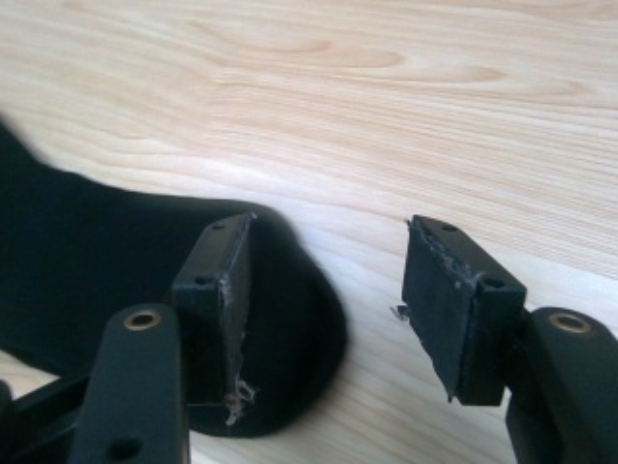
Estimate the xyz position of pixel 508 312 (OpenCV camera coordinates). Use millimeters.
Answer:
(34, 14, 73)

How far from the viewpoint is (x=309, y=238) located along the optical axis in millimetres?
176

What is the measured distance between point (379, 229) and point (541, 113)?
9.6cm

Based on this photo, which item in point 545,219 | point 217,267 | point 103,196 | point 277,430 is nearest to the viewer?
point 217,267

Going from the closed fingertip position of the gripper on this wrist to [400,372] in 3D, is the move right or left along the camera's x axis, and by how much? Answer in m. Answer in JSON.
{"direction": "right", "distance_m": 0.028}

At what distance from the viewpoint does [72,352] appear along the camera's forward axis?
0.160 m

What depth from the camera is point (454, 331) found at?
8.0 centimetres

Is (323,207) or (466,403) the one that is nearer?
(466,403)

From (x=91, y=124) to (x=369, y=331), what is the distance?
0.623ft

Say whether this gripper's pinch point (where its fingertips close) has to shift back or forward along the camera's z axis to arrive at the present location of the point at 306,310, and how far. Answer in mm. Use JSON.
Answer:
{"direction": "forward", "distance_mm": 41}

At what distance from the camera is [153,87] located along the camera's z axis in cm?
23.9

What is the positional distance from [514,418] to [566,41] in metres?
0.216

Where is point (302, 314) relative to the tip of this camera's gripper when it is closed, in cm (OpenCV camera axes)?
(-0.5, 2.3, 3.9)

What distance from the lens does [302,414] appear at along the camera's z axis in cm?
14.1

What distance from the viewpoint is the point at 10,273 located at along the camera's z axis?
0.602ft

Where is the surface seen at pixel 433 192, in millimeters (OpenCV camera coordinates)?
(52, -17, 180)

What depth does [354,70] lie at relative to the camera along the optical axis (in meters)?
0.225

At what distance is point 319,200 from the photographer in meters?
0.185

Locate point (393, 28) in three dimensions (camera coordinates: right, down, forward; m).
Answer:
(0.047, -0.116, 0.240)

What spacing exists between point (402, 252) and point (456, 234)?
0.244ft

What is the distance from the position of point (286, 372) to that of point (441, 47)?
0.186m

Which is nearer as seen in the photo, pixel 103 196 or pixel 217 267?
pixel 217 267

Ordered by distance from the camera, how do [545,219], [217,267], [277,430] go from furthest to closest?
1. [545,219]
2. [277,430]
3. [217,267]

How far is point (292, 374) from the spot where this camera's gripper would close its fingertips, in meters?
0.049

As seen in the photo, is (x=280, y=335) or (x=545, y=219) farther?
(x=545, y=219)

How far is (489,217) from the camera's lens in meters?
0.171

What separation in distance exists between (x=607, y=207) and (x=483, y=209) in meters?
0.045
